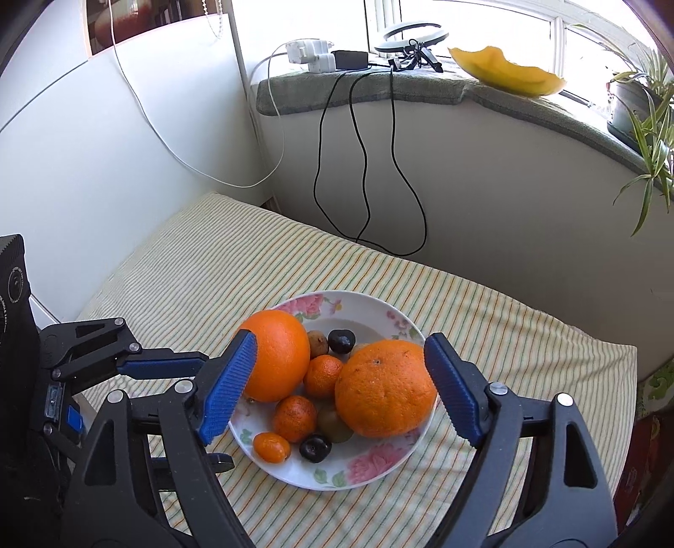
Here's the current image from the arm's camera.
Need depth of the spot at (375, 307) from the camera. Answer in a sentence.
The camera depth at the spot at (375, 307) is 23.0 centimeters.
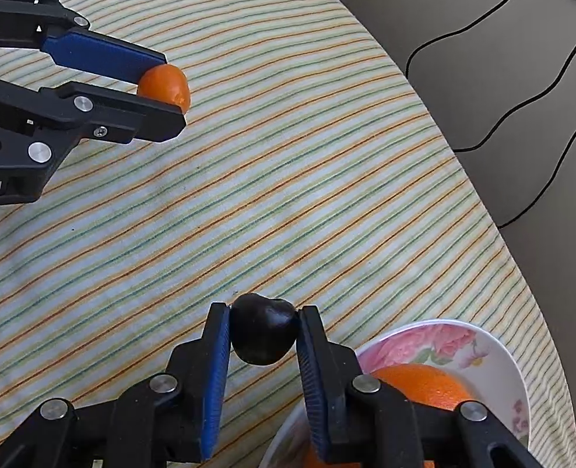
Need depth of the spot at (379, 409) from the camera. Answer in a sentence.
The camera depth at the spot at (379, 409) is 6.9 centimeters.
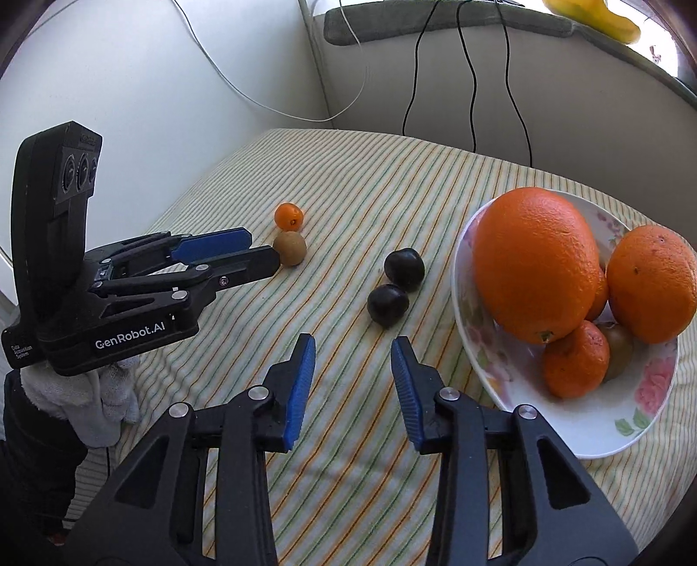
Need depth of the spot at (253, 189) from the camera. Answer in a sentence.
The camera depth at the spot at (253, 189) is 27.2 centimeters.
